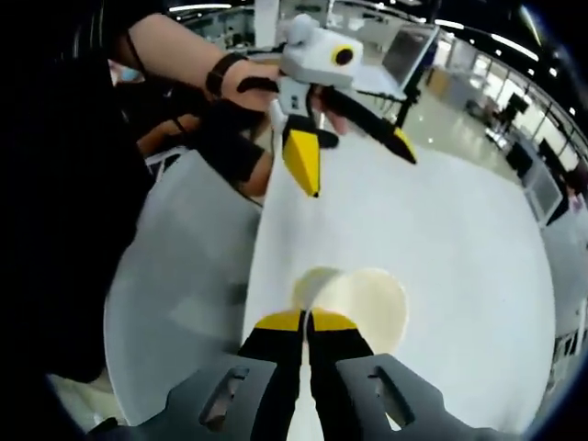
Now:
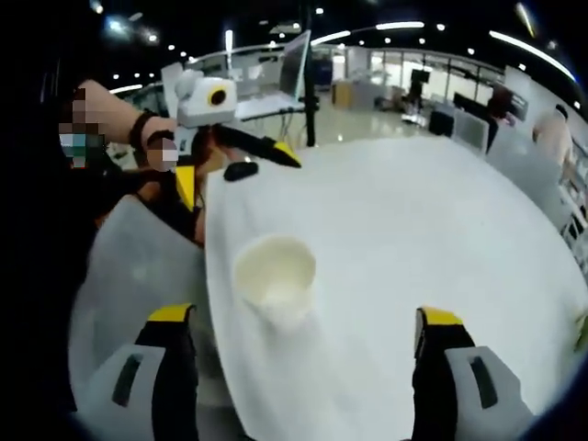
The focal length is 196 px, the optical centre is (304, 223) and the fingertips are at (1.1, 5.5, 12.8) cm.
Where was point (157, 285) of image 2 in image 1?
[205, 247]
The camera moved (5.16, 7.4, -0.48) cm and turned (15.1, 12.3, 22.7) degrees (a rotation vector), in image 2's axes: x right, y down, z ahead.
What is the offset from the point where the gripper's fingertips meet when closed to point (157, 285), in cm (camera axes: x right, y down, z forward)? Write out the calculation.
Match in image 1: (205, 247)
Lens distortion: too large to triangulate
Depth by eye ≈ 20.8 cm
Right of the camera ≈ -20.7 cm
Down from the camera ≈ 8.6 cm
Offset = (right, down, depth) - fingertips = (-20.7, 8.6, 20.8) - (1.1, 5.5, 12.8) = (-21.8, 3.1, 8.0) cm
Between the fingers? no
